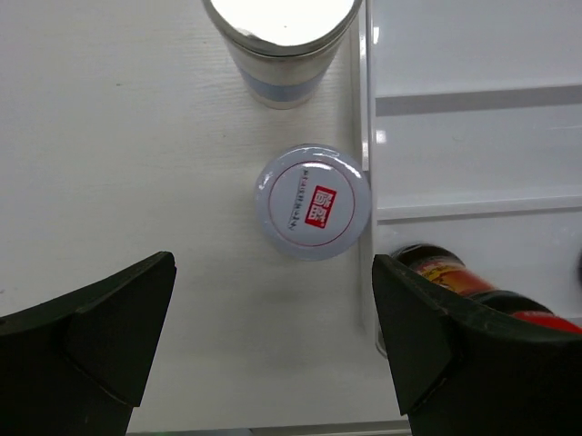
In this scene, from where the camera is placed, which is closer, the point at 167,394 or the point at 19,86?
the point at 19,86

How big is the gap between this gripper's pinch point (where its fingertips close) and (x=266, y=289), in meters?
0.148

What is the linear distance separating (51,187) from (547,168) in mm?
384

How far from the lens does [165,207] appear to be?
0.279 meters

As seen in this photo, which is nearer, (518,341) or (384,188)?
(518,341)

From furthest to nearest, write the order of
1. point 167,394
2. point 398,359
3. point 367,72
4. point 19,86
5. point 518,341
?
1. point 167,394
2. point 19,86
3. point 367,72
4. point 398,359
5. point 518,341

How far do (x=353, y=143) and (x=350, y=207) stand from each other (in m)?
0.102

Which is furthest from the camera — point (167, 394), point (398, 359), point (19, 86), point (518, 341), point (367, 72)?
point (167, 394)

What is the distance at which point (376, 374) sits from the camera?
0.306 m

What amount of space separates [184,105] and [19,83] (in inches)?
4.84

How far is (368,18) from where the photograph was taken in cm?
23.4

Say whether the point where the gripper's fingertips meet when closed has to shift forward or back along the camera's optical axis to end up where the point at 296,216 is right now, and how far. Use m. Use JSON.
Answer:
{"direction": "forward", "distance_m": 0.035}

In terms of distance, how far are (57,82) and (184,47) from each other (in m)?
0.098

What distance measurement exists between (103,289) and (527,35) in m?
0.311

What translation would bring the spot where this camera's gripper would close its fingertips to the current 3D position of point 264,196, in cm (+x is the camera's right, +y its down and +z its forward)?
(-0.5, -2.9, 3.3)

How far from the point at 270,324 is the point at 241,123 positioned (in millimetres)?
164

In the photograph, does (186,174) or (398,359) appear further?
(186,174)

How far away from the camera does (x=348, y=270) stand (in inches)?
11.35

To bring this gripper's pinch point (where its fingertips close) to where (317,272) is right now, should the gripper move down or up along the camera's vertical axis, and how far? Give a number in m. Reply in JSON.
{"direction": "down", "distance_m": 0.025}

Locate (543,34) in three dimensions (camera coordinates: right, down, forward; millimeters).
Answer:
(185, -133, 252)

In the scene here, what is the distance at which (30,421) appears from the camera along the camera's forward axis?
72 mm

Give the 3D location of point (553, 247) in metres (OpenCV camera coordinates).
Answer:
(0.215, 0.021, 0.282)

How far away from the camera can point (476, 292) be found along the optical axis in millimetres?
185

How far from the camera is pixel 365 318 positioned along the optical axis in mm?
291

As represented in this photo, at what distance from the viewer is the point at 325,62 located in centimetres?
15.8

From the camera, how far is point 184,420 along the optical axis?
315 millimetres

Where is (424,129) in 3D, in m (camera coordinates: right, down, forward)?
(0.104, -0.068, 0.263)
